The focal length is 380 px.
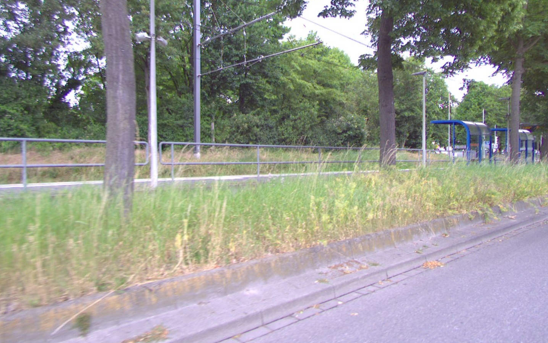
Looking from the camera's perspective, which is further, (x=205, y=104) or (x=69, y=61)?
(x=69, y=61)

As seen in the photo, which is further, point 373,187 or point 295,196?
point 373,187

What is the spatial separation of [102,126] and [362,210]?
1893cm

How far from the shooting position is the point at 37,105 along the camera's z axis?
60.8ft

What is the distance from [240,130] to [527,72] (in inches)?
632

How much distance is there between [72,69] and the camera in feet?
89.6

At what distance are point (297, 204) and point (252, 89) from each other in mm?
20801

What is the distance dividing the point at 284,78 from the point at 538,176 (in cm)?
1754

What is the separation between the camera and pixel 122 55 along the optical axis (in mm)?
4663

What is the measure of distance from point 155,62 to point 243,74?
16.4m

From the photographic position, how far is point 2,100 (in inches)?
654

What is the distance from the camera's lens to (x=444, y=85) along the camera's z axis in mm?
47271

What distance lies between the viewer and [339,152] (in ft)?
100

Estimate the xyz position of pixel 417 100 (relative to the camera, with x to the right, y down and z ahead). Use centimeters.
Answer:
(1430, -677, 3753)

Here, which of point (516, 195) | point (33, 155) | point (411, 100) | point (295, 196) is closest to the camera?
point (295, 196)

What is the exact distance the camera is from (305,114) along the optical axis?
2866 cm

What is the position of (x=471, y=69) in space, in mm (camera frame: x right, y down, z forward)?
(5756, -2854, 10925)

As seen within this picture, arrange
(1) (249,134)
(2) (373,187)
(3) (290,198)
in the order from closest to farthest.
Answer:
1. (3) (290,198)
2. (2) (373,187)
3. (1) (249,134)

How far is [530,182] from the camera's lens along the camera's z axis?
1023cm

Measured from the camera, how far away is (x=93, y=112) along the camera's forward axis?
70.5ft

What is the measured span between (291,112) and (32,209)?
998 inches

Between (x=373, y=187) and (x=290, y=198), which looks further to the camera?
(x=373, y=187)

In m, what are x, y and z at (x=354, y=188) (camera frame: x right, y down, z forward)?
(1.48, 0.30, 6.99)
